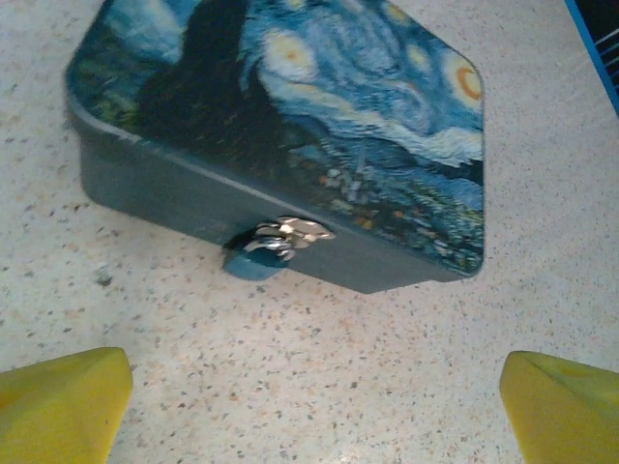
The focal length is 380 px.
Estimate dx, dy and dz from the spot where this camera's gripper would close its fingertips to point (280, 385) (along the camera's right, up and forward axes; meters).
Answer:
(-0.015, -0.042, 0.093)

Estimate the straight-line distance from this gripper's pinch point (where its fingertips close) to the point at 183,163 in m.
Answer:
0.072

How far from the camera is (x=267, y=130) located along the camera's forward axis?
132mm

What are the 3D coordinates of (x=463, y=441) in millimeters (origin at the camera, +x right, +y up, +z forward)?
(96, -131, 232)

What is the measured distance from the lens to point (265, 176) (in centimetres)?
12.6

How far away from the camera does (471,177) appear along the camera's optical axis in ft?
0.598

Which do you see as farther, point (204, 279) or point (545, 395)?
point (204, 279)

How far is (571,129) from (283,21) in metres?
0.422

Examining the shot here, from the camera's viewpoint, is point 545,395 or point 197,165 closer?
point 545,395

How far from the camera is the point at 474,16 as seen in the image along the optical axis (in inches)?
15.30

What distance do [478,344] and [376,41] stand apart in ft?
0.680

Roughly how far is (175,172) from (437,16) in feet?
1.106

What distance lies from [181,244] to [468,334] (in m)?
0.199

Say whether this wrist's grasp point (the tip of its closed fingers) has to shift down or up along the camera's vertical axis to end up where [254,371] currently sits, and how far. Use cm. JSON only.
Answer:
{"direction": "down", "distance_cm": 3.4}

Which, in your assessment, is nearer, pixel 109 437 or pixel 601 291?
pixel 109 437

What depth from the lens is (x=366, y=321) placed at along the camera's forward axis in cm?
22.0

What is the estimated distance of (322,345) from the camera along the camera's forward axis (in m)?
0.203

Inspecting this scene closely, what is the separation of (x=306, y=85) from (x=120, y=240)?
0.106m

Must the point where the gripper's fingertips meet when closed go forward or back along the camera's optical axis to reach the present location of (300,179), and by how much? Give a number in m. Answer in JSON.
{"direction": "forward", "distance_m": 0.040}

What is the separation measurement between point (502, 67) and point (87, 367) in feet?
1.458

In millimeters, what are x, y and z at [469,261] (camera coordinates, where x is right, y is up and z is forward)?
(71, -13, 166)

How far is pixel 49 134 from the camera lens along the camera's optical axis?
166 millimetres

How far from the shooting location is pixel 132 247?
170 mm

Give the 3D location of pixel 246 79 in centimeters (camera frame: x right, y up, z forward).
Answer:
(-2.2, 5.4, 13.3)

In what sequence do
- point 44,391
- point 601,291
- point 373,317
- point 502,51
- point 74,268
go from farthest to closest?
point 502,51
point 601,291
point 373,317
point 74,268
point 44,391

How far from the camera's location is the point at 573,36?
51.2cm

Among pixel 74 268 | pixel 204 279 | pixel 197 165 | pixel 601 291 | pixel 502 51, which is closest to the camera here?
pixel 197 165
